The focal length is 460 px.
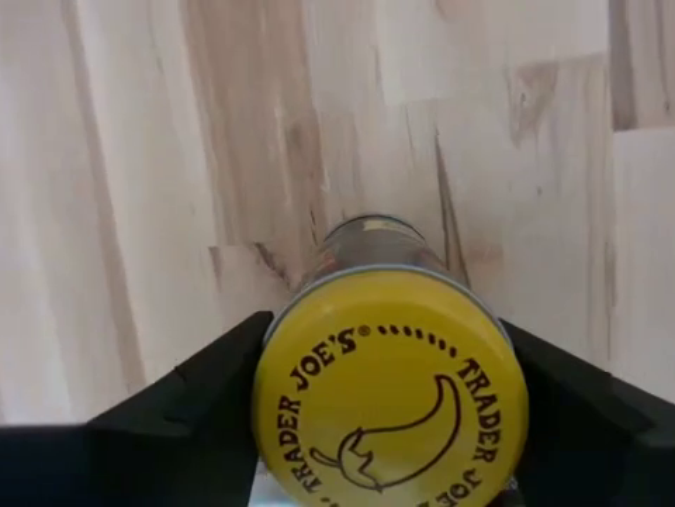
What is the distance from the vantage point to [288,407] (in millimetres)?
77

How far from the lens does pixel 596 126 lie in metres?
0.185

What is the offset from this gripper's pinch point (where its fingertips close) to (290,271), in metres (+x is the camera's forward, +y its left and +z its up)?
(0.102, 0.032, 0.011)

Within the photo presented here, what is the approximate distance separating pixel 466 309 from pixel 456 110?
139 millimetres

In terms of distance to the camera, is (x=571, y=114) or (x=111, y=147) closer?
(x=571, y=114)

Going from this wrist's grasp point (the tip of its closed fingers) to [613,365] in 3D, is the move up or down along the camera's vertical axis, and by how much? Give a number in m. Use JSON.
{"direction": "down", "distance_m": 0.030}

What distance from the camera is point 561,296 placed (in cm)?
19.8

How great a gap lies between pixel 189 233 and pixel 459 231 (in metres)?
0.124

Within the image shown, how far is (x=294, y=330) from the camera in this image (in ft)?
0.248

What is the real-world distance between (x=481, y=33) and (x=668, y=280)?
130 mm

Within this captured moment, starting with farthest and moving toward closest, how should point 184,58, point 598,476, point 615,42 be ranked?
point 184,58 > point 615,42 > point 598,476

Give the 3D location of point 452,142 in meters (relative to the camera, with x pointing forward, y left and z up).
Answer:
(0.193, -0.049, 0.047)

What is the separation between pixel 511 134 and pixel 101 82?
18.4cm

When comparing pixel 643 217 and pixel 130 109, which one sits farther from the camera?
pixel 130 109

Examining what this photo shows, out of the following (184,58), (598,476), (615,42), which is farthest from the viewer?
(184,58)

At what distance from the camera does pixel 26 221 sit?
8.83 inches

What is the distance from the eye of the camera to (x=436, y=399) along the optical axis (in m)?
0.074

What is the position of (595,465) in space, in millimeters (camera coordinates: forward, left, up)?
(65, -37, -31)

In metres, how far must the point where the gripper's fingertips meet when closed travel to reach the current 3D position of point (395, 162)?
0.107

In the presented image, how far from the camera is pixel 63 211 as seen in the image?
22.1cm

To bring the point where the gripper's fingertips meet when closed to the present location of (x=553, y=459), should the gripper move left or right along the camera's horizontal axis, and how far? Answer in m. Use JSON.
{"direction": "right", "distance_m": 0.026}

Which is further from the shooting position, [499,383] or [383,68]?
[383,68]

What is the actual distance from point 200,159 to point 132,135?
0.112 ft

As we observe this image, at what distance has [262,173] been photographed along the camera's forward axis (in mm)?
206

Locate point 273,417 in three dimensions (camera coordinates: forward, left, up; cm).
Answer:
(7.8, 1.1, -2.8)

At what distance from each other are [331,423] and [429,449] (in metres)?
0.017

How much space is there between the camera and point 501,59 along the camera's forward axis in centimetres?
18.6
